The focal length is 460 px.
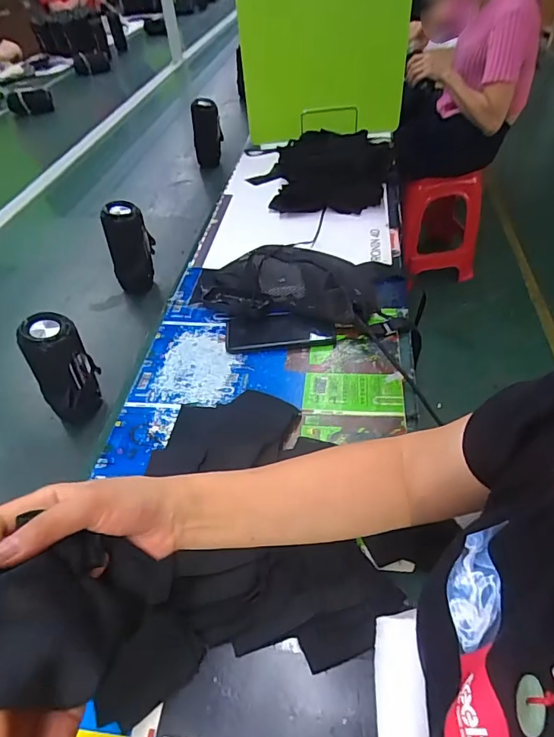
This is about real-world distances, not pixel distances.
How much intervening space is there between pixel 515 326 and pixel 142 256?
152.5 cm

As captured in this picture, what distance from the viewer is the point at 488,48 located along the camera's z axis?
4.134ft

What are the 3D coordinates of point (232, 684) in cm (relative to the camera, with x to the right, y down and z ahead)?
(-3.8, 26.7, 37.2)

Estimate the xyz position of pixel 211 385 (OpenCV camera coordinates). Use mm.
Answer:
(-91, 25, 630)

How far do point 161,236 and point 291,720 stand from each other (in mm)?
834

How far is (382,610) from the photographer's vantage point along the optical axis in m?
0.40

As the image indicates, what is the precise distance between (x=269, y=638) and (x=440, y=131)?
1563 mm

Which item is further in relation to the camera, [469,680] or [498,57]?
[498,57]

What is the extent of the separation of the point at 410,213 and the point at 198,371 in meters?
1.29

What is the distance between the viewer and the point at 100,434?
0.59 m

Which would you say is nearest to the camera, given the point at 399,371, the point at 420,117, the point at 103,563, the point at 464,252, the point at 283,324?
the point at 103,563

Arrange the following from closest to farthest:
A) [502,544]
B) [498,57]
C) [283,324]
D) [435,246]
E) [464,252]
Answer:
1. [502,544]
2. [283,324]
3. [498,57]
4. [464,252]
5. [435,246]

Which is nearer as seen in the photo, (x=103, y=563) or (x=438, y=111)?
(x=103, y=563)

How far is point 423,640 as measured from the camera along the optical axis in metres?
0.28

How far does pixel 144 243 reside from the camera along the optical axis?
30.11 inches

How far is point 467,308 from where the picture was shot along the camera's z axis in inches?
71.28

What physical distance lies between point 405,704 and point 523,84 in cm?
154.0

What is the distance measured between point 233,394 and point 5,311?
1.973 feet

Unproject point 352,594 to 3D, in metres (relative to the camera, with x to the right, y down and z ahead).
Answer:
(0.069, 0.208, 0.411)

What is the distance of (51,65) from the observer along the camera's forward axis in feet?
6.24

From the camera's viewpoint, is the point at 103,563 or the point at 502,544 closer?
the point at 502,544

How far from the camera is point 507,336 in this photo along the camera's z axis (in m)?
1.77

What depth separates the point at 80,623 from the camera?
0.25 metres
